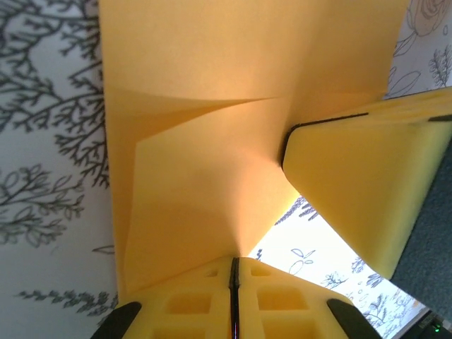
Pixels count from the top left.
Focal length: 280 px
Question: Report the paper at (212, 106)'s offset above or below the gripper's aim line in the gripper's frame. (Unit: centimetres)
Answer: Estimate: 5.7 cm up.

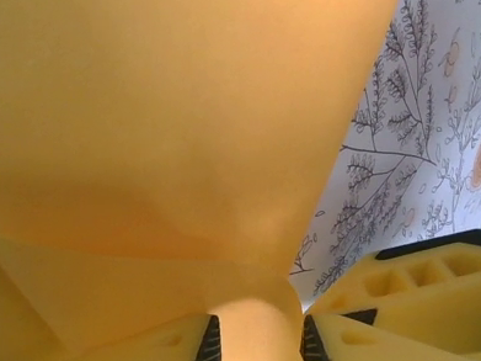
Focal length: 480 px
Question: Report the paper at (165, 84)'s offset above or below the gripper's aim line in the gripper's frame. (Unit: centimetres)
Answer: Estimate: 4.6 cm up.

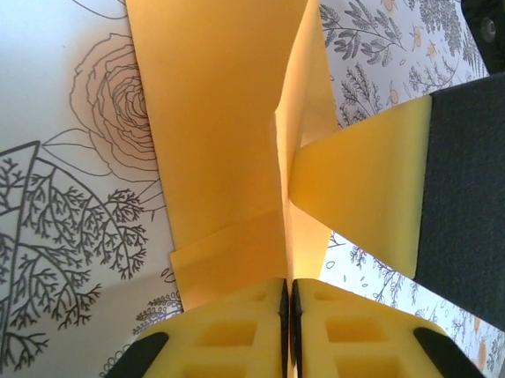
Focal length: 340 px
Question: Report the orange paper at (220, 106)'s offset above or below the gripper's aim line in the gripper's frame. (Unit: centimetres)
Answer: Estimate: 4.1 cm up.

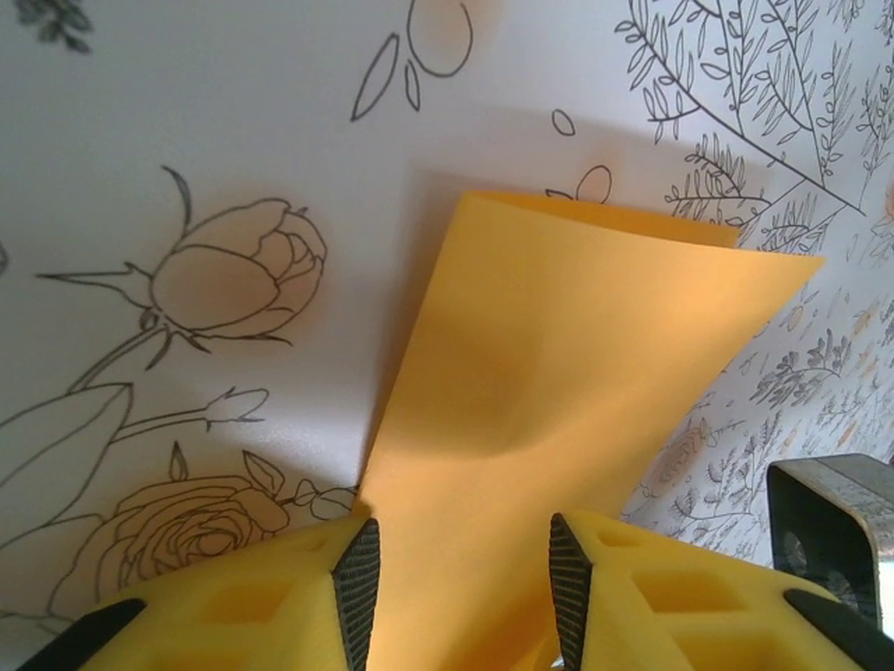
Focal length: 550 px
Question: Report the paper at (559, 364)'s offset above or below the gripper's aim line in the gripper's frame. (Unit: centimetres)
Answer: Estimate: 2.3 cm up.

